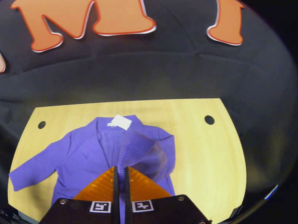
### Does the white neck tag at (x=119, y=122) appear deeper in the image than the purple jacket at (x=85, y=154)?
yes

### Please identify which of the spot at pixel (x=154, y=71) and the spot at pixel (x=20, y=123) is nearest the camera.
Depth-wise, of the spot at pixel (x=154, y=71) and the spot at pixel (x=20, y=123), the nearer is the spot at pixel (x=154, y=71).

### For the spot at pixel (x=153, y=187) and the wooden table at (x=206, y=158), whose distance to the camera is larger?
Of the spot at pixel (x=153, y=187) and the wooden table at (x=206, y=158), the more distant from the viewpoint is the wooden table at (x=206, y=158).

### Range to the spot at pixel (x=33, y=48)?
The spot at pixel (x=33, y=48) sits 19.4 centimeters from the camera.

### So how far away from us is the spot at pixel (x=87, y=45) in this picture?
From the lens, the spot at pixel (x=87, y=45) is about 25.5 centimeters away.

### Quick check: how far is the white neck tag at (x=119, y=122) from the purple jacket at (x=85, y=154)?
The direct distance between the white neck tag at (x=119, y=122) and the purple jacket at (x=85, y=154) works out to 19.7 centimeters.

